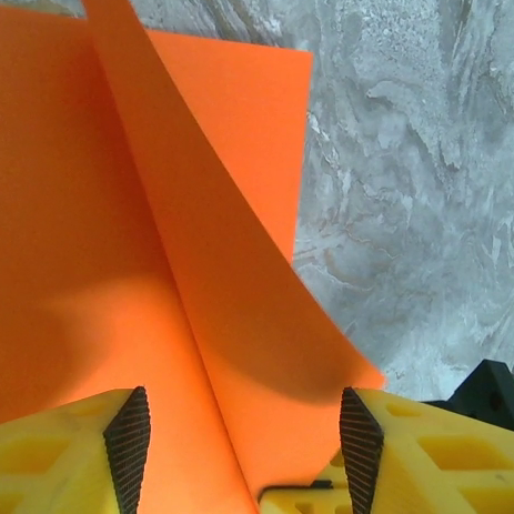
The remaining forward travel before the fingers are even with the creased bright orange paper sheet at <116, 211> is twenty-two millimetres.
The end effector points straight at the creased bright orange paper sheet at <116, 211> after shifting twenty-nine millimetres left and thirty-seven millimetres up.
